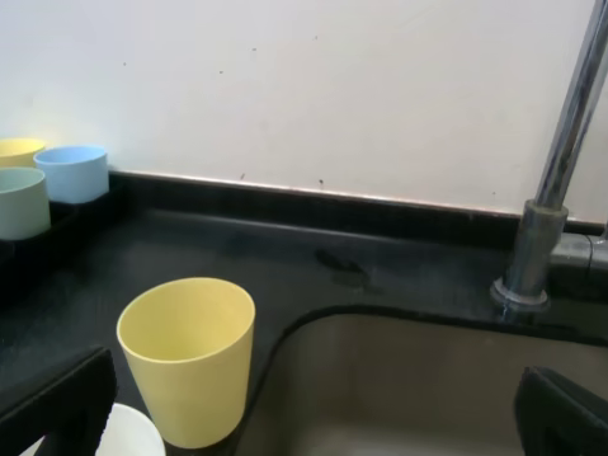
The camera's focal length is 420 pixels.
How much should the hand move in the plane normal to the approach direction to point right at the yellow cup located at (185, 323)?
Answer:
89 mm to the left, 109 mm down
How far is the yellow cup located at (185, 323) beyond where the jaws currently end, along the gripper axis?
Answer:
around 138 mm
